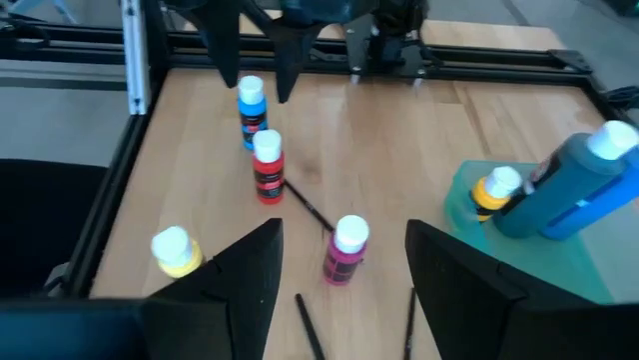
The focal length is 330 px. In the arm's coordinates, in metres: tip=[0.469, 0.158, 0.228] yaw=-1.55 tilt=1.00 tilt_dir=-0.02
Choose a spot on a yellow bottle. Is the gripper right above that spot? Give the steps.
Yellow bottle: at (176, 250)
Where the gripper would land: (314, 349)
Error right in the picture ≈ -0.110 m
Error up in the picture ≈ 0.051 m
Picture right, in the arm's axes = (cos(yaw), sin(yaw)) = (cos(-1.55), sin(-1.55)) = (0.021, -1.000)
Picture up, in the arm's axes = (-sin(yaw), cos(yaw)) = (1.000, 0.021)
Move = error right × picture right + error up × picture up = -0.110 × (0.021, -1.000) + 0.051 × (1.000, 0.021) = (0.049, 0.111) m
Goal = tip + move = (0.469, 0.158) + (0.049, 0.111) = (0.518, 0.269) m
Length of the move = √(0.049² + 0.111²) = 0.121 m
Lined up (within 0.02 m)? 0.121 ≥ 0.02, so no
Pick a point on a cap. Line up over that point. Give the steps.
Cap: at (613, 140)
Where the gripper would land: (314, 349)
Error right in the picture ≈ 0.242 m
Error up in the picture ≈ 0.134 m
Picture right, in the arm's axes = (cos(yaw), sin(yaw)) = (cos(-1.55), sin(-1.55)) = (0.021, -1.000)
Picture up, in the arm's axes = (-sin(yaw), cos(yaw)) = (1.000, 0.021)
Move = error right × picture right + error up × picture up = 0.242 × (0.021, -1.000) + 0.134 × (1.000, 0.021) = (0.139, -0.239) m
Goal = tip + move = (0.469, 0.158) + (0.139, -0.239) = (0.608, -0.081) m
Length of the move = √(0.139² + (-0.239)²) = 0.276 m
Lined up already (within 0.02 m)? 0.276 ≥ 0.02, so no
